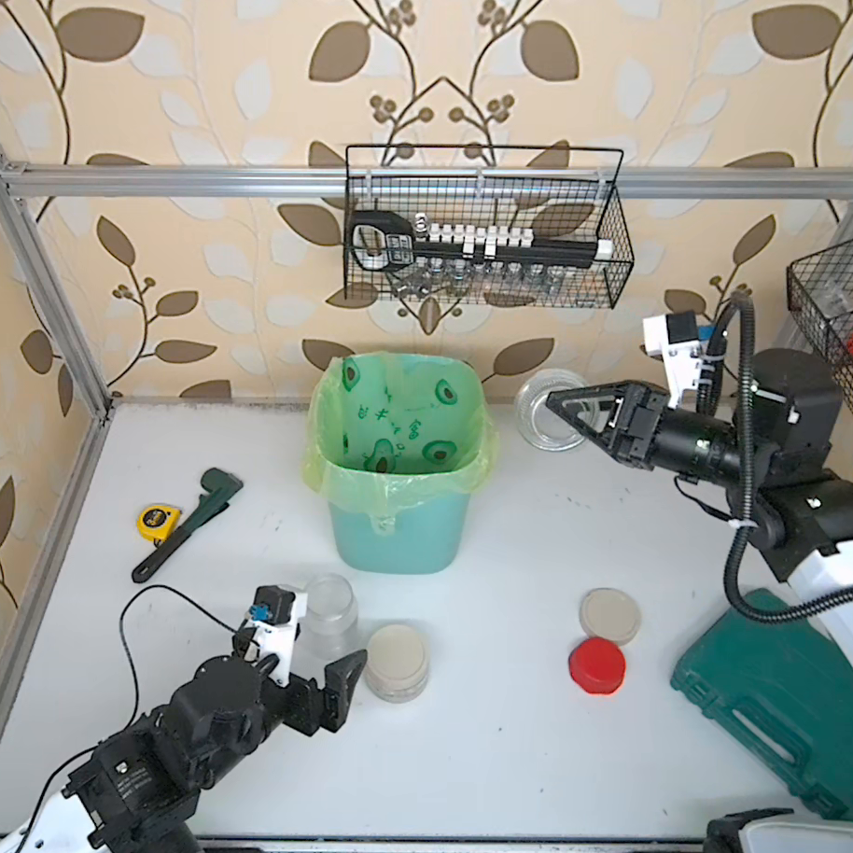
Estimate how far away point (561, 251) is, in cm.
83.0
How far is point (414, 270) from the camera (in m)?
0.896
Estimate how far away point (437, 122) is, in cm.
88.6
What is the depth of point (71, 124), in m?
0.898
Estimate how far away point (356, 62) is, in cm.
83.0
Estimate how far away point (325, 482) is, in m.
0.827
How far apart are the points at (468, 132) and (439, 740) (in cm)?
78.0
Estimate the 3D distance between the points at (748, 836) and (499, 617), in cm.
39.2
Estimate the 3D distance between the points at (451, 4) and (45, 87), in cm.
50.8
